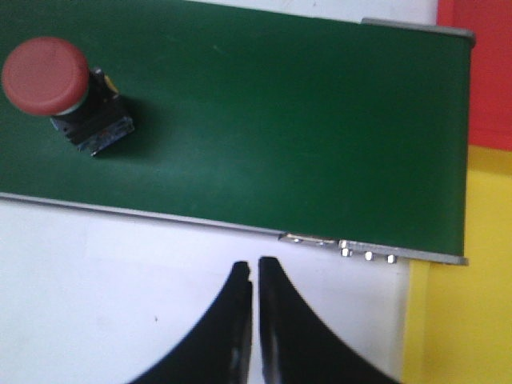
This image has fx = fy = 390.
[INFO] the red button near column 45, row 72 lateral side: left
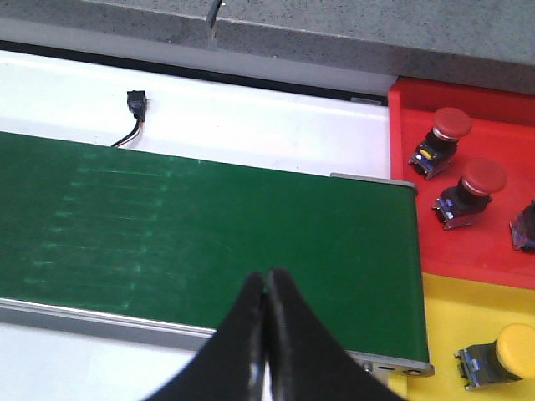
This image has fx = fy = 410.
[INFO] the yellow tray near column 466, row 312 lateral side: right
